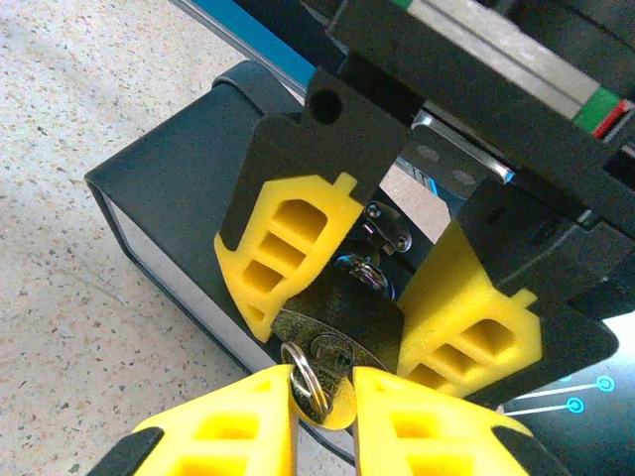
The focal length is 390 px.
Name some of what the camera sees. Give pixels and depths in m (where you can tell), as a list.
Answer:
- small wire ring (306,382)
- dark box (169,213): 0.125 m
- small silvery latch plate (385,230)
- key (335,405)

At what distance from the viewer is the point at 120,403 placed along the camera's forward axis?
19.9cm

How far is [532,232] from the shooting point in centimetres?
7.0

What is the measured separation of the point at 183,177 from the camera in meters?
0.132

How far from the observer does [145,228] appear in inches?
4.77

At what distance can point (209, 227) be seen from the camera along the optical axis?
129 millimetres

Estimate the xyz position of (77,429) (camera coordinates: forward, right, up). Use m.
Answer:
(0.182, -0.114, -0.089)

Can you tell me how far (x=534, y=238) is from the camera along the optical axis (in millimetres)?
69

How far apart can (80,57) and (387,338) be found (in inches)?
11.49

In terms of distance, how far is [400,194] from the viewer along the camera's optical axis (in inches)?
21.99

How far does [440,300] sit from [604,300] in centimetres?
3.1

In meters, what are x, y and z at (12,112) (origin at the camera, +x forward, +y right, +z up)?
(0.219, -0.175, 0.074)

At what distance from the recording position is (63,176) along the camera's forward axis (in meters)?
0.226

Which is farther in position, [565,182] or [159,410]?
[159,410]

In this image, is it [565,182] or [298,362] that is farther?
[298,362]

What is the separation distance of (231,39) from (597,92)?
46.0 centimetres

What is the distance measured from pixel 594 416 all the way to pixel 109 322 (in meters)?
0.528

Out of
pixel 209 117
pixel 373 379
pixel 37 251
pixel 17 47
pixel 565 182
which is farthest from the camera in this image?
pixel 17 47
